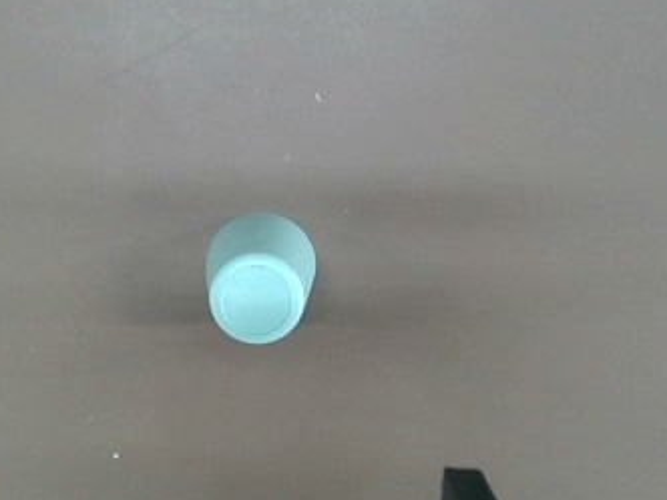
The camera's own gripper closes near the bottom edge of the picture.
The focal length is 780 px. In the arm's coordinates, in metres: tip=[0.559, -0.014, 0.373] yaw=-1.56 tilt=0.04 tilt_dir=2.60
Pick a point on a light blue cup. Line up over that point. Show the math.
Light blue cup: at (260, 266)
Where the gripper would land: (262, 209)
Error right in the image ≈ 0.000 m
Error up in the image ≈ -0.021 m
Image right, in the arm's axes = (cos(yaw), sin(yaw)) = (cos(-1.56), sin(-1.56)) = (0.011, -1.000)
Image up, in the arm's axes = (-sin(yaw), cos(yaw)) = (1.000, 0.011)
Move = error right · image right + error up · image up = 0.000 · (0.011, -1.000) + (-0.021) · (1.000, 0.011) = (-0.021, 0.000) m
New position = tip + move = (0.559, -0.014) + (-0.021, 0.000) = (0.538, -0.014) m
Length of the move = √((-0.021)² + 0.000²) = 0.021 m
Lined up before the move (within 0.02 m)? 0.021 ≥ 0.02, so no
